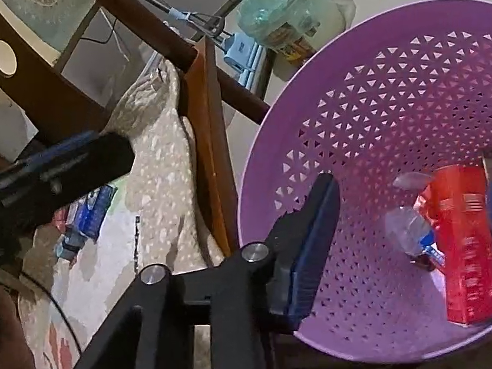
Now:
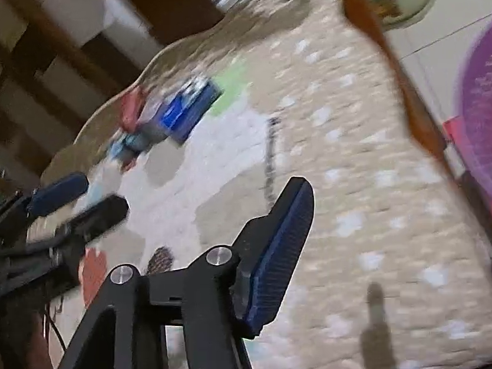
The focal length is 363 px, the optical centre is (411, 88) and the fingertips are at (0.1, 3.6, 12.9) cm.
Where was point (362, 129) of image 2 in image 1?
[174, 229]
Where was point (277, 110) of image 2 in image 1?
[140, 208]
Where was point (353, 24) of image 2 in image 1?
[180, 117]
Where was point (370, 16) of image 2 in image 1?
[205, 99]
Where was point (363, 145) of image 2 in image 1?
[174, 246]
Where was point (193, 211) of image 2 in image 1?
[104, 302]
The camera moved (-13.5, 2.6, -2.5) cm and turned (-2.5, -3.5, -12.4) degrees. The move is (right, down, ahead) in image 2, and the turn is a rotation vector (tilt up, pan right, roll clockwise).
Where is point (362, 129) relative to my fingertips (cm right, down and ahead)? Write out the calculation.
Match in image 1: (174, 229)
Lens distortion: too large to triangulate
Depth ~ 23.5 cm
Right of the camera = (x - centre x) * depth / focal length = (362 - 411) * 23.5 / 363 = -3.2 cm
Down from the camera = (y - centre y) * depth / focal length = (129 - 88) * 23.5 / 363 = 2.7 cm
Offset = (right, down, depth) - fingertips = (-3.2, 2.7, 23.5) - (0.1, 3.6, 12.9) = (-3.3, -0.9, 10.6) cm
Would the fingertips close on that exact spot? no
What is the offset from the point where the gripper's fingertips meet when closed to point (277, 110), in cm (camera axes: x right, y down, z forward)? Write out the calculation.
Match in image 1: (140, 208)
Lens distortion: too large to triangulate
Depth ~ 29.0 cm
Right of the camera ~ -11.3 cm
Down from the camera ~ 1.8 cm
Offset = (right, down, depth) - fingertips = (-11.3, 1.8, 29.0) - (0.1, 3.6, 12.9) = (-11.4, -1.8, 16.1) cm
Would the fingertips close on that exact spot? no
